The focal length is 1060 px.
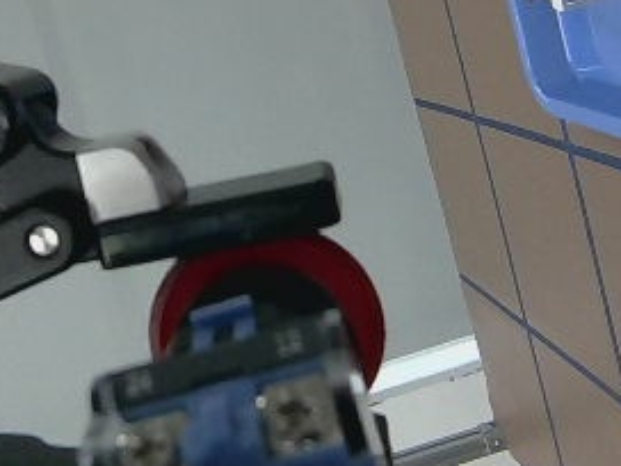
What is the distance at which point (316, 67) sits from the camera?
238.4 cm

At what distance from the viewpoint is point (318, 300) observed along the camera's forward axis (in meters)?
0.160

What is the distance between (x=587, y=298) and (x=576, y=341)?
0.092 m

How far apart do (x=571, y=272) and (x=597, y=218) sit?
0.115 meters

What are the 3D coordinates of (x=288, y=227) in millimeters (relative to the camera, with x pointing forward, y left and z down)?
(158, 3, -1)

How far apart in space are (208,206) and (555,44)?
2.392ft

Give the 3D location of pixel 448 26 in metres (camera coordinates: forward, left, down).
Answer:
(1.126, -0.147, -0.220)

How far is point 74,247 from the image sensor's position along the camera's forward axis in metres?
0.157

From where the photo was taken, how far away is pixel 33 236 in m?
0.157

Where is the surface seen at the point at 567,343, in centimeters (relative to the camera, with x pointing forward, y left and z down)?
(110.1, -25.6, 10.9)

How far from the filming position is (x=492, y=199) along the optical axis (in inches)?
46.80

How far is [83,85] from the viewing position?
231.2cm

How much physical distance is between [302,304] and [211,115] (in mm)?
2245

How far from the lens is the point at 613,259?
35.59 inches

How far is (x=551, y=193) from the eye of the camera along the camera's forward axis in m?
0.995

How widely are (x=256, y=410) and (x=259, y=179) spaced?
0.059 m

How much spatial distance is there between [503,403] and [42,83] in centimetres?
135.6

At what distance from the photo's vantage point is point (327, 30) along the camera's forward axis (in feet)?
7.770
